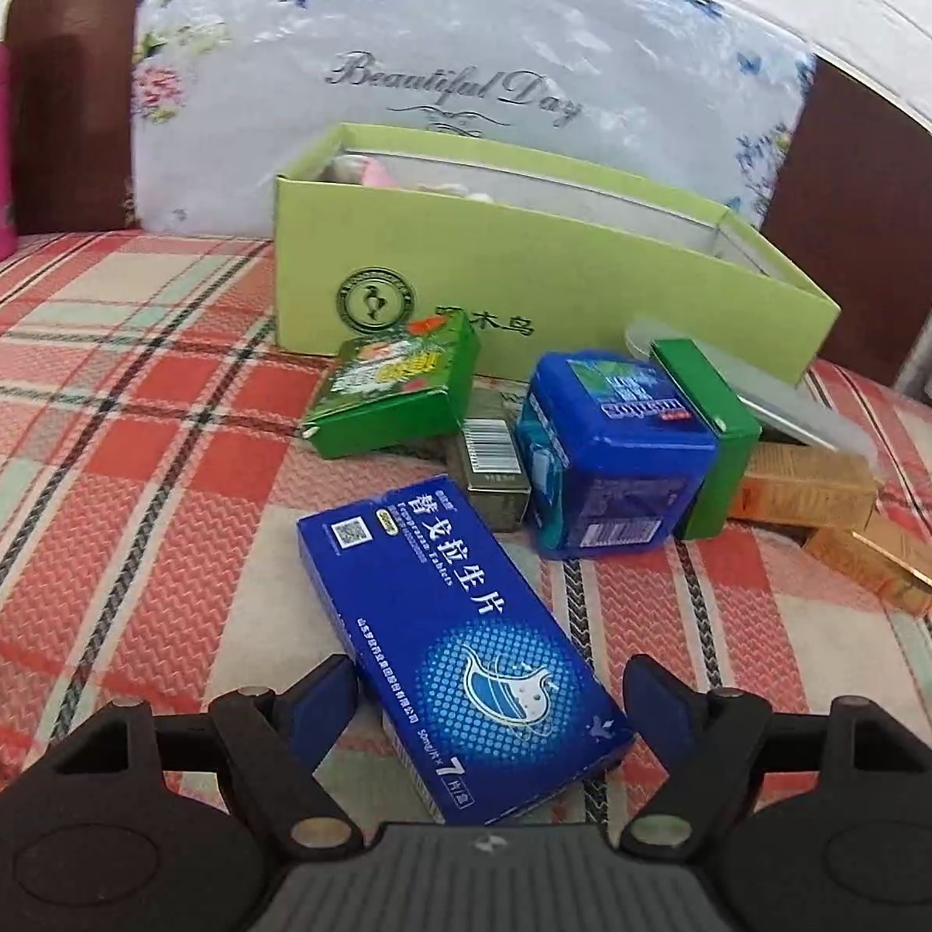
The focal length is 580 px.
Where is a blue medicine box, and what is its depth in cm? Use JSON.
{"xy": [495, 711], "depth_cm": 13.5}
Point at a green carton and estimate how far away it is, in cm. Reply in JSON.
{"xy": [697, 379], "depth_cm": 20.6}
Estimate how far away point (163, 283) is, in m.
0.287
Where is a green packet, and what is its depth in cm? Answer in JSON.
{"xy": [396, 386], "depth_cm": 20.2}
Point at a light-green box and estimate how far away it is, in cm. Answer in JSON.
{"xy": [576, 249], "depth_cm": 22.9}
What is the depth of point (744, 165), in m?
0.328
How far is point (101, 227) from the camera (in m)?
0.353
